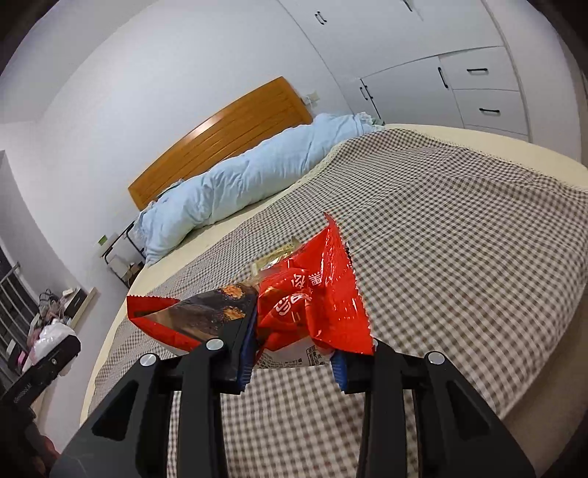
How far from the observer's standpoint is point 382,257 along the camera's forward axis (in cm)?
34.5

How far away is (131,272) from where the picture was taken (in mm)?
1681

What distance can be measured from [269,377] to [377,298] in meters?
0.186

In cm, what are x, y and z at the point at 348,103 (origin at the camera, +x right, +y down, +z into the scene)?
(53.5, -134.3, 182.8)

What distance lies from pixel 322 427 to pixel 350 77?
2.103 metres

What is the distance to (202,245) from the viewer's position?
3.026 feet

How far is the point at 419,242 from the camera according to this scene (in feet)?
1.052

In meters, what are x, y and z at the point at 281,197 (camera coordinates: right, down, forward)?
(-0.041, -0.168, 0.819)

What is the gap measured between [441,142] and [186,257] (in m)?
1.062

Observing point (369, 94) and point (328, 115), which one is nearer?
point (328, 115)

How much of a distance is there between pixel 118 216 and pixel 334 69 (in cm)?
249.6

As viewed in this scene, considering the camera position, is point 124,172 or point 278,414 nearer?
point 278,414

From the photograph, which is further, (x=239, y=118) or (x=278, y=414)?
(x=239, y=118)

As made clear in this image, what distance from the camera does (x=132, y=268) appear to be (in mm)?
1695

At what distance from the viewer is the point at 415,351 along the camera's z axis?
0.203 m

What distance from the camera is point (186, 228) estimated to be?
1098 millimetres

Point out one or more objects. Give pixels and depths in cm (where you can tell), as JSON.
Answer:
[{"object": "cluttered shelf", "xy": [51, 313]}, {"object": "gold sachet", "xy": [273, 256]}, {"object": "red snack wrapper", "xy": [312, 305], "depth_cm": 8.3}]

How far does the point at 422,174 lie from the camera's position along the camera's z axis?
0.447 metres
